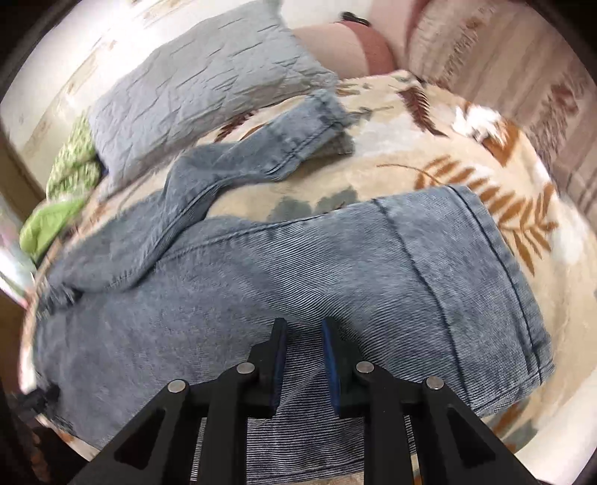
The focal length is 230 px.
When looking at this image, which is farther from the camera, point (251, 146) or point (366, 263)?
point (251, 146)

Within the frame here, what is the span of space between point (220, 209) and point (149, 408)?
153 millimetres

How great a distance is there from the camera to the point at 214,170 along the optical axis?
18.0cm

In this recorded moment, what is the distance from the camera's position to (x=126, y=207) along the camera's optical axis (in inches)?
13.58

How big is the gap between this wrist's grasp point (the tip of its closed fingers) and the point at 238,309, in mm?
42

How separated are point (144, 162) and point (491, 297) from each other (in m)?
0.603

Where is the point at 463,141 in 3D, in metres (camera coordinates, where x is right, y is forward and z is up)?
(0.201, 0.204, 0.151)

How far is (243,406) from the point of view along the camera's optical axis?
6.1cm

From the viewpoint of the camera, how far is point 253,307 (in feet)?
0.443

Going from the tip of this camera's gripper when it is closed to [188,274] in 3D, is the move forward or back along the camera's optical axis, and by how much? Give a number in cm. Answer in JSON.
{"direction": "forward", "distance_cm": 3.2}

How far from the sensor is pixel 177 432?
45mm

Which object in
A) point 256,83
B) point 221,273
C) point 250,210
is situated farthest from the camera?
point 256,83

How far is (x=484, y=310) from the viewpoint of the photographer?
0.091 meters

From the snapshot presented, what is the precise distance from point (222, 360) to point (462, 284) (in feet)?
0.475

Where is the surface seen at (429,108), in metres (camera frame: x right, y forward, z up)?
(0.208, 0.270, 0.253)

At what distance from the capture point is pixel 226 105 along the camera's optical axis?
37.8 cm

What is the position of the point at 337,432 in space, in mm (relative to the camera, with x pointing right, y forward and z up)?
(17, 89, -83)

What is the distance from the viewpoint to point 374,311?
11.0 cm

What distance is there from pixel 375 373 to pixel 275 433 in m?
0.067

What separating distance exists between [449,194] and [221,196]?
171mm

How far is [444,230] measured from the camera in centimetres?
11.6

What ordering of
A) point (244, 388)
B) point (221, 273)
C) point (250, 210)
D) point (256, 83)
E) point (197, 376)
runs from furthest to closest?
point (256, 83)
point (250, 210)
point (221, 273)
point (197, 376)
point (244, 388)

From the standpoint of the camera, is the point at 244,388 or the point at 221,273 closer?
the point at 244,388

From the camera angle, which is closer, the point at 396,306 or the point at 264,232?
the point at 396,306

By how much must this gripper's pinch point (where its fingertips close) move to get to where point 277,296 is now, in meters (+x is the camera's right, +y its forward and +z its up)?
(-0.016, 0.004, 0.017)

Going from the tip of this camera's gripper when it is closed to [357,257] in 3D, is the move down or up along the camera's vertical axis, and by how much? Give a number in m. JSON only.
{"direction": "up", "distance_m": 0.039}

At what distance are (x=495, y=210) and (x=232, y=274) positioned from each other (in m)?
0.218
